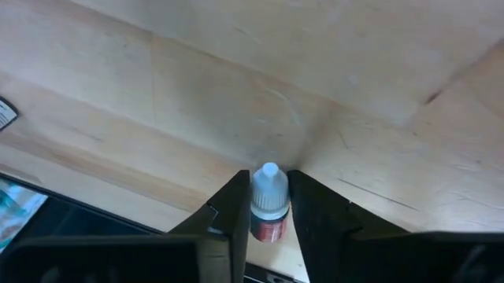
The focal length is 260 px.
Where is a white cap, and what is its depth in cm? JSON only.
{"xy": [270, 183], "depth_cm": 9.8}
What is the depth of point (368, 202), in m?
0.108
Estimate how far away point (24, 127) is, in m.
0.134
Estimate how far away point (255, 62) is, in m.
0.071
